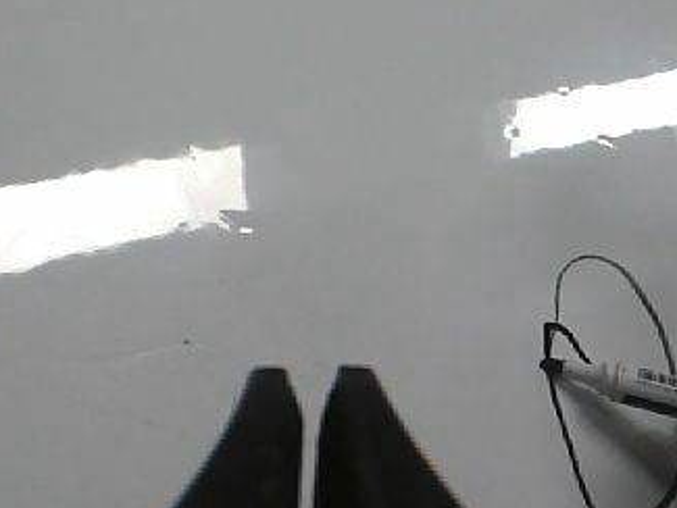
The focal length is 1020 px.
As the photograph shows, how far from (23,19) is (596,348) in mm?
242

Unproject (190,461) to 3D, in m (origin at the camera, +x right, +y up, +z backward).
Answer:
(-0.043, -0.059, -0.302)

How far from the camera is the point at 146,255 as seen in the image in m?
0.319

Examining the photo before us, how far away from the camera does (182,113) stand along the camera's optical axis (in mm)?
347

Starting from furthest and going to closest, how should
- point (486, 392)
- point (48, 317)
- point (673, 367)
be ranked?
point (673, 367) → point (486, 392) → point (48, 317)

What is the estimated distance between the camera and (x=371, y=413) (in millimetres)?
103

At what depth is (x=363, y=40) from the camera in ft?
1.331

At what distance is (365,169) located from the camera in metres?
0.379

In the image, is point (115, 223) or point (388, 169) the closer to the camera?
point (115, 223)

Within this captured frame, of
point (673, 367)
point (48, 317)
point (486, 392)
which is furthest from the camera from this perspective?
point (673, 367)

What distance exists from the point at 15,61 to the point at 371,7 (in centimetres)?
15.6

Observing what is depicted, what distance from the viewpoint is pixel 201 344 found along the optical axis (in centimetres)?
31.8

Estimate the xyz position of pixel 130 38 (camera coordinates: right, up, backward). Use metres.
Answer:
(-0.072, 0.074, -0.347)

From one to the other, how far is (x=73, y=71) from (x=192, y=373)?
10.6 cm

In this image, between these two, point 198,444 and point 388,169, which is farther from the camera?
point 388,169

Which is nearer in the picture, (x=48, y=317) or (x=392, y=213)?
(x=48, y=317)

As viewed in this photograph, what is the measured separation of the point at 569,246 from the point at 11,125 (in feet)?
0.736

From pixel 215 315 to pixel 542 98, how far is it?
199 mm

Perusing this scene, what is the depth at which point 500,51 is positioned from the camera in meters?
0.447

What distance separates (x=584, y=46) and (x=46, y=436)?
12.27 inches

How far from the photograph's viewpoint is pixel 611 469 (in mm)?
382

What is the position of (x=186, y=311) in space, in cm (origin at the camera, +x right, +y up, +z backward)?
(-4.7, -1.8, -31.9)

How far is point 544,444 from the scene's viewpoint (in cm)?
37.1
